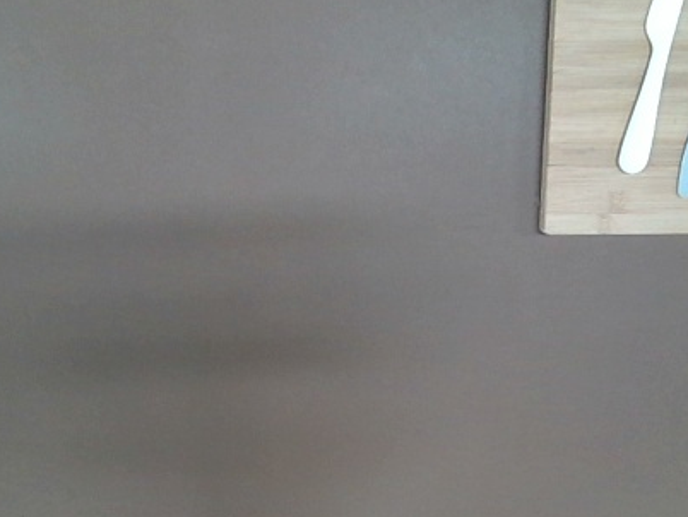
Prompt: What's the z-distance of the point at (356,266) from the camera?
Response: 22.0 inches

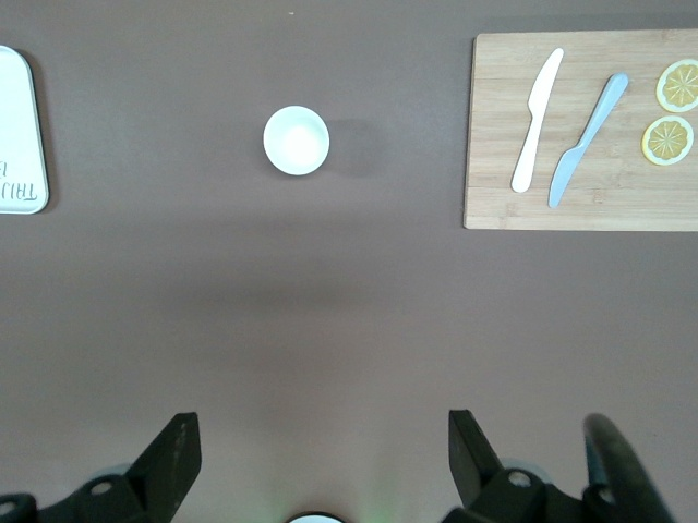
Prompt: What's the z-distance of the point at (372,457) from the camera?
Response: 25.7 inches

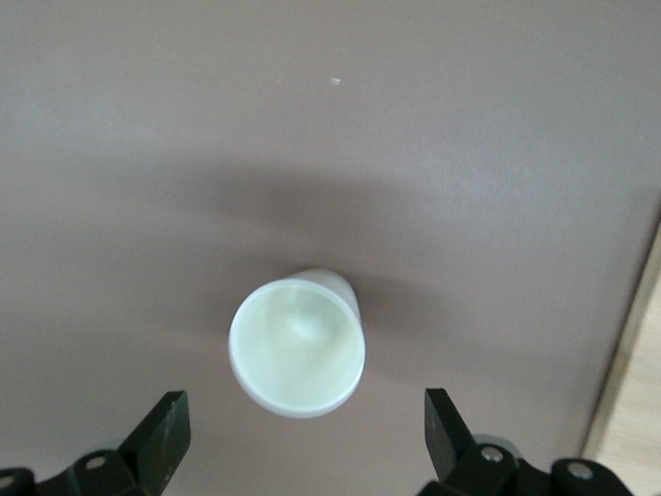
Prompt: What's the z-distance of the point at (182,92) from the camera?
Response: 11.1 inches

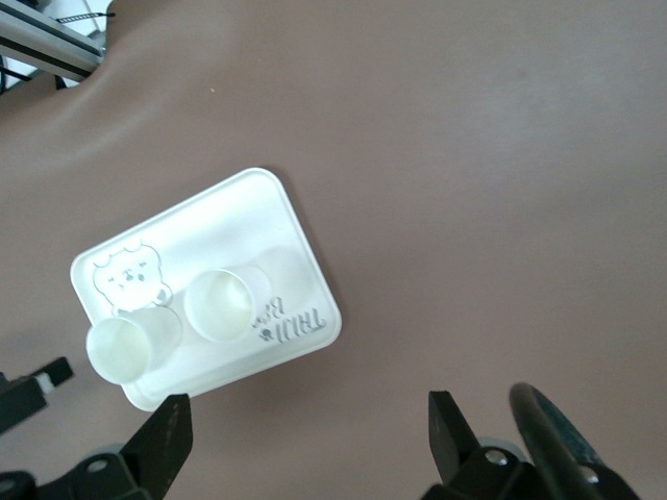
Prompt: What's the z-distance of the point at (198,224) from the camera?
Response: 18.8 inches

